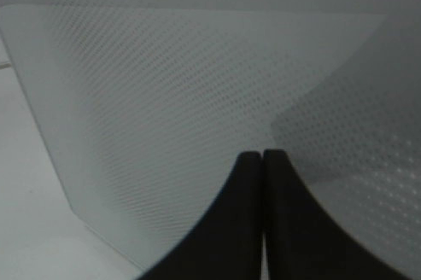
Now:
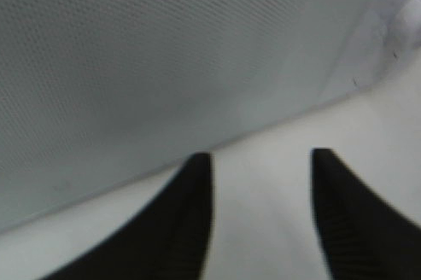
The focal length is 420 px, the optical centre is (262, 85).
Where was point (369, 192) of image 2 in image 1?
on the gripper
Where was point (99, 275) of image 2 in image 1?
on the gripper
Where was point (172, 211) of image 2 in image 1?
on the gripper
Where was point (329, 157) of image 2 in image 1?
on the gripper
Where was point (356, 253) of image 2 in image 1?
on the gripper
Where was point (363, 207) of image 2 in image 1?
on the gripper
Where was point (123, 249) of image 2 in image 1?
on the gripper
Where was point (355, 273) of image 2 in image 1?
on the gripper
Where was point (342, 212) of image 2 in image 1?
on the gripper
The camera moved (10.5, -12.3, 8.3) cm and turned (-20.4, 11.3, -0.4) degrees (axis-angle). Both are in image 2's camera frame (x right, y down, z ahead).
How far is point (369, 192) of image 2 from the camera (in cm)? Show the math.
In image 1: it moves with the camera, so can't triangulate
Estimated depth ≈ 9.4 cm
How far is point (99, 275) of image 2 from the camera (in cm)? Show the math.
In image 1: it moves with the camera, so can't triangulate
Estimated depth ≈ 6.6 cm
